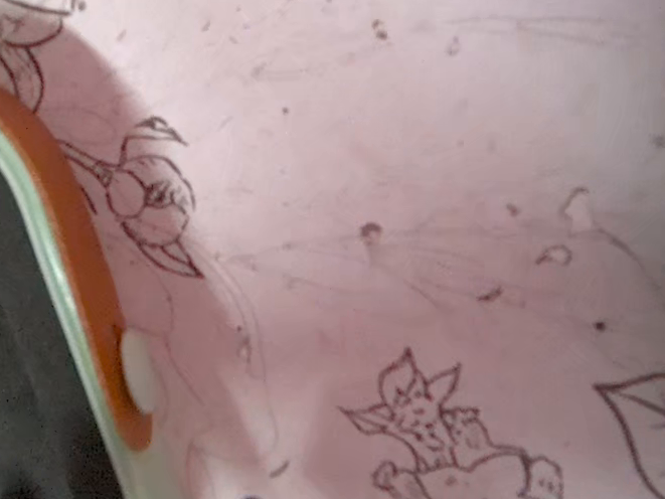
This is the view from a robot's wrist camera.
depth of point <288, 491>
Approximately 12.1cm.
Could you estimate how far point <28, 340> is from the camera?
Approximately 9.6cm.
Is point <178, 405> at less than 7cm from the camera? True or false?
False.
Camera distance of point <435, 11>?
Approximately 10.7cm.
